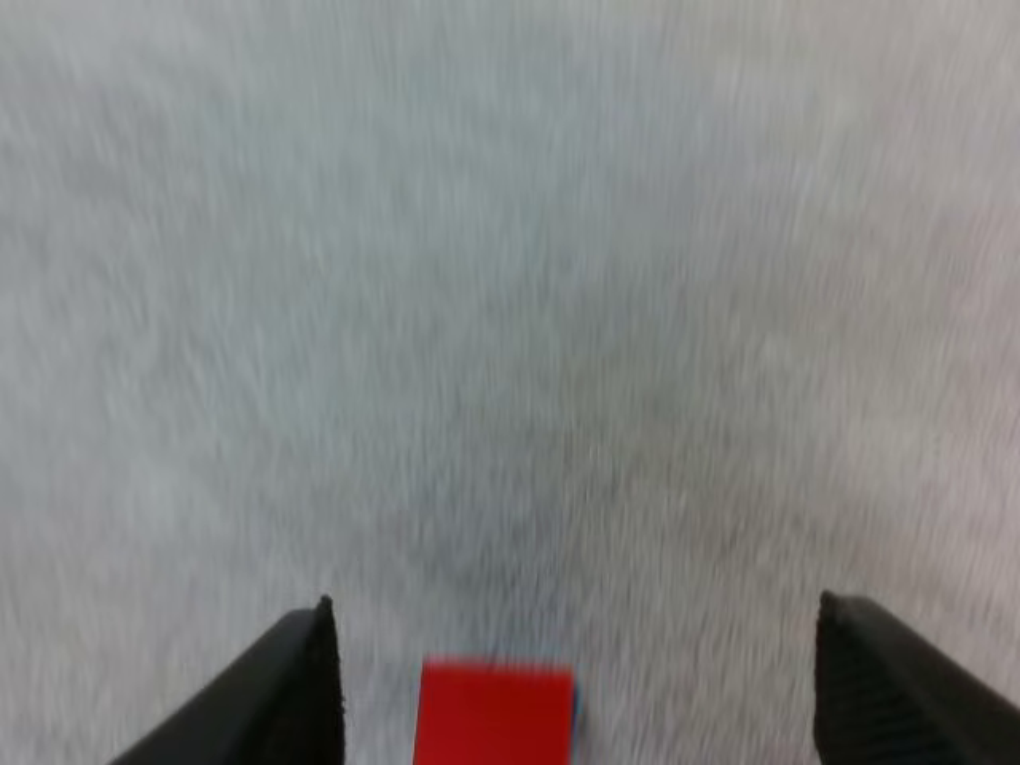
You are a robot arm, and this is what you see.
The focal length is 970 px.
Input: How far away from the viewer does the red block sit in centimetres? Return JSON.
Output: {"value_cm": 24.8}
